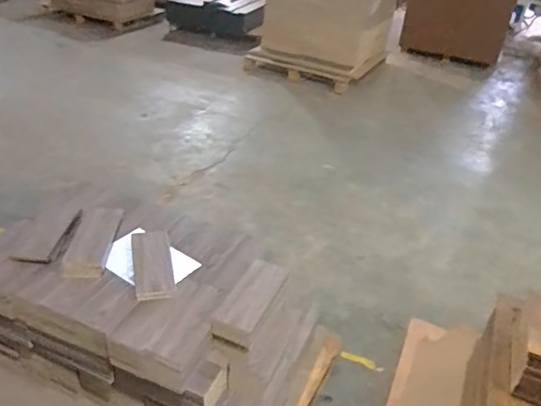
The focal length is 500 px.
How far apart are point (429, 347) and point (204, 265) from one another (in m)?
0.969

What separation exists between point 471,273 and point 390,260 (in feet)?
1.325

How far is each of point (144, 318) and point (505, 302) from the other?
1201 millimetres

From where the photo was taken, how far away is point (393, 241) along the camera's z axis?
2.631 meters

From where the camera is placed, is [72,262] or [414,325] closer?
[72,262]

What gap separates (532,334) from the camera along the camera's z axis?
136.2cm

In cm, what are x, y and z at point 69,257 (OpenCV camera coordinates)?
(-62.7, 17.0, 156.9)

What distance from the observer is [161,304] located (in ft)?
4.793

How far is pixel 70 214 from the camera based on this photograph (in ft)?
6.095

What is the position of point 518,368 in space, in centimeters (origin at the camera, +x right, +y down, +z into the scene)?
(66.6, 44.5, 135.3)

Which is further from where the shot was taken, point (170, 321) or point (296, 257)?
point (296, 257)

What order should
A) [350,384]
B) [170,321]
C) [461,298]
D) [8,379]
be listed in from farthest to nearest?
[461,298] → [350,384] → [8,379] → [170,321]

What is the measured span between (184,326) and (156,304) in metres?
0.108

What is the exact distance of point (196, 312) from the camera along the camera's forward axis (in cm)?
146.1

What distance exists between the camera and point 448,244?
264.9 centimetres

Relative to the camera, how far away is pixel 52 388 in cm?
156.9

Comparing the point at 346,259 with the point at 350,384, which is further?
the point at 346,259

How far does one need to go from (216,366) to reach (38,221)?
81.9 cm

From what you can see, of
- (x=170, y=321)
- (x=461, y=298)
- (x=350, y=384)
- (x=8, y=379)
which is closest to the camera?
(x=170, y=321)

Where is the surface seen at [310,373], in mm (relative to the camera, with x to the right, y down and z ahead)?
(141, 594, 1759)

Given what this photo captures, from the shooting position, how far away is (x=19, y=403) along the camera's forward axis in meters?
1.543

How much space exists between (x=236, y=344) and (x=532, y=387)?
79.2 centimetres

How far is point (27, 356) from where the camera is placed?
1.595 metres
